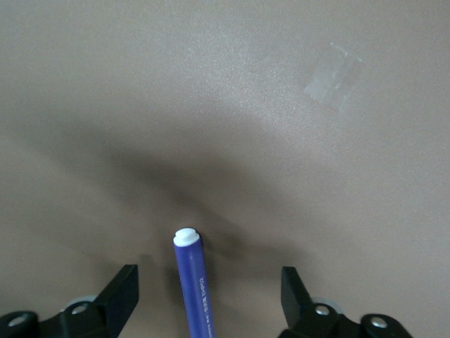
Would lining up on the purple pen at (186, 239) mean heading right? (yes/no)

no

